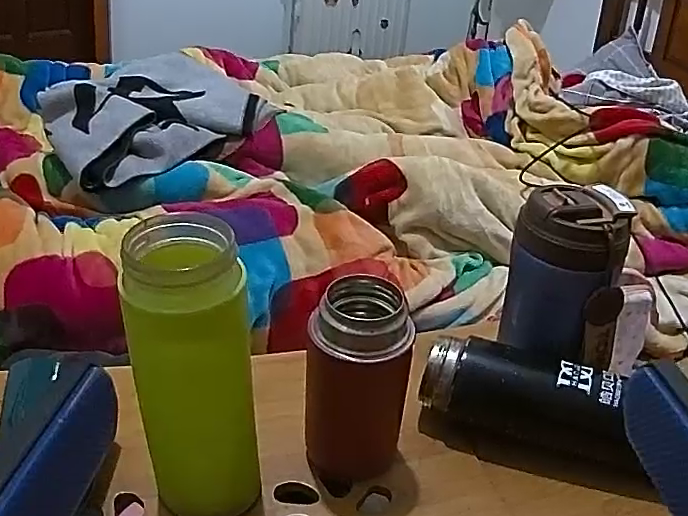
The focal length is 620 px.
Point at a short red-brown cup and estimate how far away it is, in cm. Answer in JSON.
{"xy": [359, 375], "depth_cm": 31.9}
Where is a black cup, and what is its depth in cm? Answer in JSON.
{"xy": [527, 404], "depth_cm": 37.5}
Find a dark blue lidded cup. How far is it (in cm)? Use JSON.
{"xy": [556, 281], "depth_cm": 39.6}
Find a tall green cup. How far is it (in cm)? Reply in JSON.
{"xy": [187, 365], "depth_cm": 26.5}
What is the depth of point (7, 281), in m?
0.538
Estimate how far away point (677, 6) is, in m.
1.488
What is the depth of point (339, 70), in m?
1.304
